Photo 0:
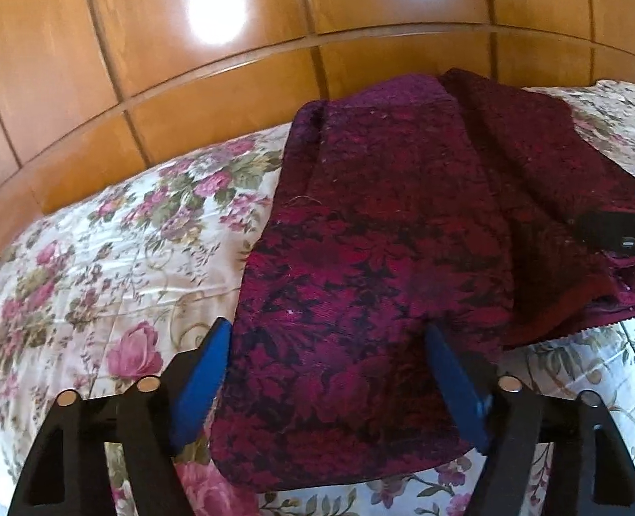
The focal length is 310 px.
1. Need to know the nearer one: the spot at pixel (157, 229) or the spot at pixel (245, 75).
the spot at pixel (157, 229)
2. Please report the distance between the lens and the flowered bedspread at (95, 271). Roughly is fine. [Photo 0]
321 mm
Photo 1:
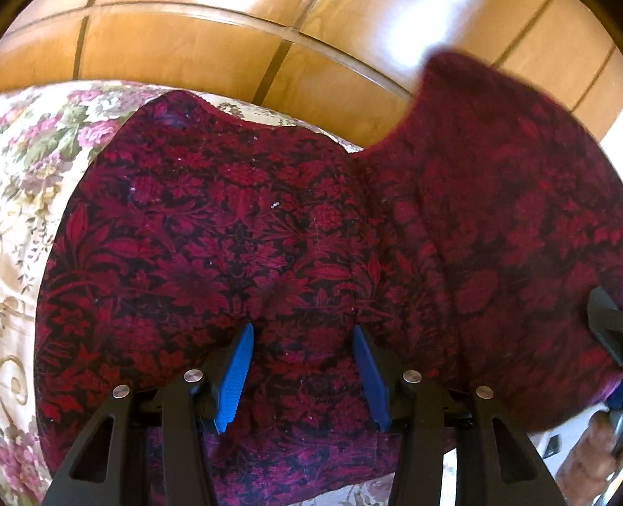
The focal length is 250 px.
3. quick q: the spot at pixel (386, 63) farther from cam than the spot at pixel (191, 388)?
yep
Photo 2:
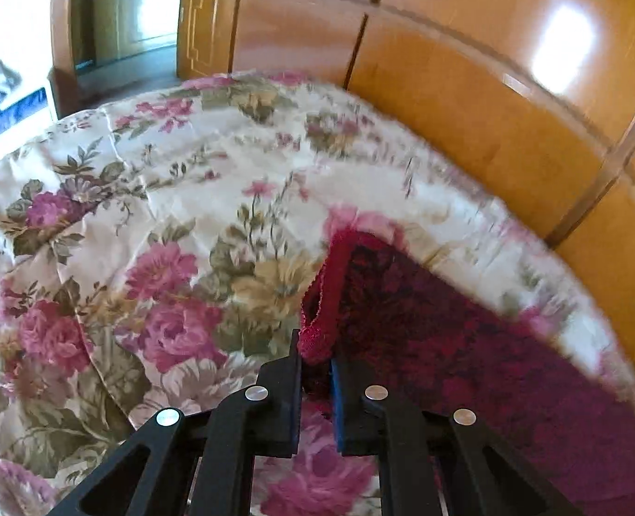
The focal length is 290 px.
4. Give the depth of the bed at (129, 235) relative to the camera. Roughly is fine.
165 mm
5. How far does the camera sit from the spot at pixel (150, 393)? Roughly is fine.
115 mm
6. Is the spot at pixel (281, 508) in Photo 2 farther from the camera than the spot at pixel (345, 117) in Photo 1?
nope
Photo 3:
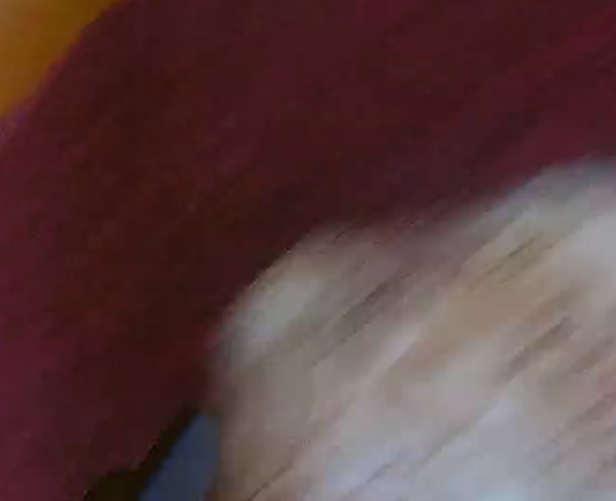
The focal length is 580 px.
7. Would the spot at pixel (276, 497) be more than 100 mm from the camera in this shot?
yep
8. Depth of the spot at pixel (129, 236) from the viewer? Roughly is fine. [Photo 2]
165 mm
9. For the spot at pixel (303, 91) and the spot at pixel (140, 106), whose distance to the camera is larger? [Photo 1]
the spot at pixel (303, 91)
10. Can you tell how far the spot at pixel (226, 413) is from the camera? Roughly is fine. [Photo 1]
66 mm
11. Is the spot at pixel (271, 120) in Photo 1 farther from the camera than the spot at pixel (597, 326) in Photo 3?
yep
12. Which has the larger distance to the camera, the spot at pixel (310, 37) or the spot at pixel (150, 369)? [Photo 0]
the spot at pixel (310, 37)
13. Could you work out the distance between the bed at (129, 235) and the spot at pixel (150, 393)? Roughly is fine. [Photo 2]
107 mm
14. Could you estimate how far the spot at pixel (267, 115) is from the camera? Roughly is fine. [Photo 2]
274 mm
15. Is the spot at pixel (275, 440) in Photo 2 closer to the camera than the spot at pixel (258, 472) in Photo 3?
yep
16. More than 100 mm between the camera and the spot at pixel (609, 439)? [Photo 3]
yep
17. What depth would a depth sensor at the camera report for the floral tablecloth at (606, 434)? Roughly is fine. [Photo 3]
136 mm
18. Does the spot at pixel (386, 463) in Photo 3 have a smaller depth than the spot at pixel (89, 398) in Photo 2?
nope
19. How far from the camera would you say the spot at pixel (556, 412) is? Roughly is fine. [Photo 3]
147 mm
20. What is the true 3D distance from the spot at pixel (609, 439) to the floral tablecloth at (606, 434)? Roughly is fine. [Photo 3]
2 mm
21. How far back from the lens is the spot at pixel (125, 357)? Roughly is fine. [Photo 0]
213 mm
